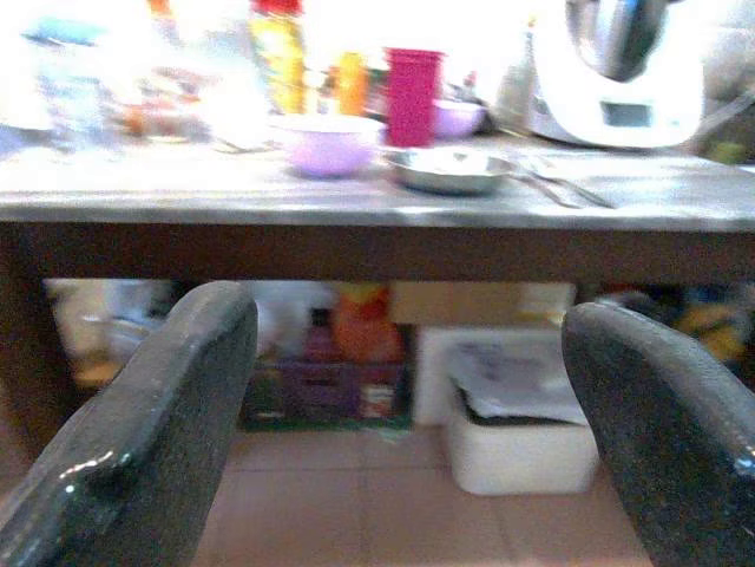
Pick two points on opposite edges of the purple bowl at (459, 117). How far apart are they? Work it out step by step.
Real size ≈ 6.7 cm
Edges: (459, 102), (459, 137)
Apparent size = 137 − 102 = 35 px
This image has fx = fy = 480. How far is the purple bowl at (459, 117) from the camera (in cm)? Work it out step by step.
Depth = focal length × real size / apparent size = 480 × 6.7 / 35 = 91.9 cm
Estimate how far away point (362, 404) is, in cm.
120.0
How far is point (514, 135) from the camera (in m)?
1.07
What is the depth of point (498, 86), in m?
1.05
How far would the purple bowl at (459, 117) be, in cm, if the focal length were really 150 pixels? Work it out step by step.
Depth = focal length × real size / apparent size = 150 × 6.7 / 35 = 28.7 cm
